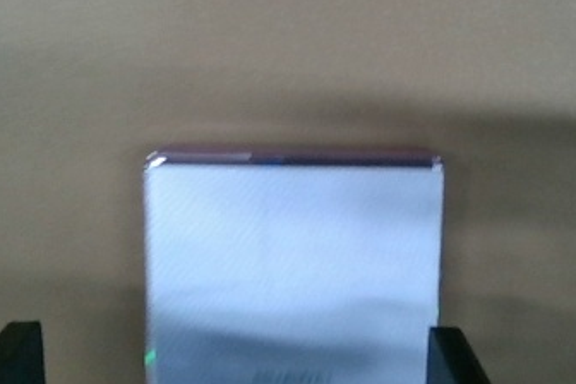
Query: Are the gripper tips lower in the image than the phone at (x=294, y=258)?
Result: Yes.
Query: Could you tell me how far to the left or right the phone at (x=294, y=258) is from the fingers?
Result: In the left-right direction, the phone is displaced from the claw by 13 millimeters to the right.
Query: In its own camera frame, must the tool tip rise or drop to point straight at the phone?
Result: Pointing the TCP at the phone means moving it in the image up.
